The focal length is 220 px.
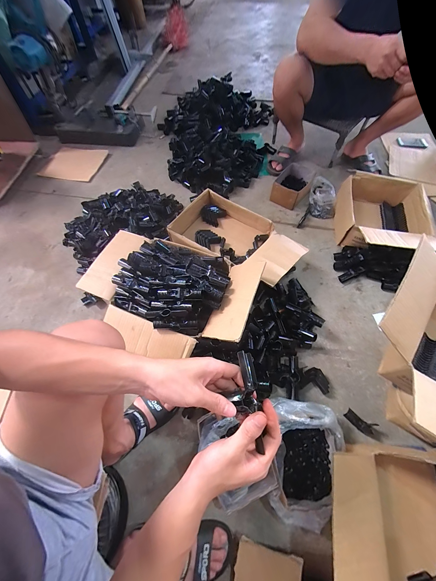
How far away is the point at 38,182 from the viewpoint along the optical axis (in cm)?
114.9

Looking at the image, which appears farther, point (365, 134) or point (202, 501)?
point (365, 134)

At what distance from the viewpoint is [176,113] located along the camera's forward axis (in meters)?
1.453

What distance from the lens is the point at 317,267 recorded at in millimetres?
913

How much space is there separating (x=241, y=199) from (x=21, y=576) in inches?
48.39

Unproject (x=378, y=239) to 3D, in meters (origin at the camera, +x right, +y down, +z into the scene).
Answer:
(0.562, -0.174, 0.771)

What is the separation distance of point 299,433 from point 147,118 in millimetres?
1692

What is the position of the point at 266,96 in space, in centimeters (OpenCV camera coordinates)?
(36.4, -143.7, 169.1)

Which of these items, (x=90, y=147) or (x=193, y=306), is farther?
(x=90, y=147)

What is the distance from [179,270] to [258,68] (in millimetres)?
2180

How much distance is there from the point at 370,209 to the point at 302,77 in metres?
0.617

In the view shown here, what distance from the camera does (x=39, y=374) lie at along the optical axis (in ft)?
0.922

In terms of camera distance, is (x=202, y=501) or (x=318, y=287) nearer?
(x=202, y=501)

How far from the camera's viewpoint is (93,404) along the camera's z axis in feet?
1.255

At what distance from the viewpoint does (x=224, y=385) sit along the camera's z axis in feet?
1.089

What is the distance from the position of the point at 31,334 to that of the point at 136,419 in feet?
1.355

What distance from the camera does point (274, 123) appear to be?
1.284 meters

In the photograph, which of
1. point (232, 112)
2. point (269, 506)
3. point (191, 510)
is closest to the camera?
point (191, 510)

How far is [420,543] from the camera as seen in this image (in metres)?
0.487

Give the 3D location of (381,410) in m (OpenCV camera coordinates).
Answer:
(0.500, 0.369, 0.662)

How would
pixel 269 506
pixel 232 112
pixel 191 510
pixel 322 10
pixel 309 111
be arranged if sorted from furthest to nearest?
pixel 232 112
pixel 309 111
pixel 322 10
pixel 269 506
pixel 191 510

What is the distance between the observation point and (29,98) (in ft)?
4.328

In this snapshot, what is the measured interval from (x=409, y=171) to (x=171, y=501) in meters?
1.732
